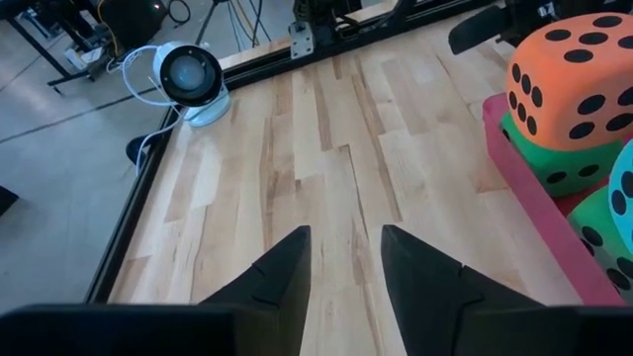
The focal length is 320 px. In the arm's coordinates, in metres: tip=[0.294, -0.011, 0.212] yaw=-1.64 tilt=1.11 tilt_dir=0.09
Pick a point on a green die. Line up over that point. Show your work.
Green die: at (598, 229)
Going straight down, the gripper lands: below the picture
Gap right in the picture ≈ 0.147 m
Gap up in the picture ≈ 0.063 m
Picture right, in the arm's axes = (cos(yaw), sin(yaw)) = (cos(-1.64), sin(-1.64)) = (-0.069, -0.998)
Picture up, in the arm's axes = (-sin(yaw), cos(yaw)) = (0.998, -0.069)
Move = gap right · picture right + gap up · picture up = 0.147 · (-0.069, -0.998) + 0.063 · (0.998, -0.069) = (0.053, -0.151) m
Goal = tip + move = (0.294, -0.011) + (0.053, -0.151) = (0.347, -0.162) m
Distance to move = √(0.053² + (-0.151)²) = 0.160 m
Lined up already (within 0.02 m)? 0.160 ≥ 0.02, so no
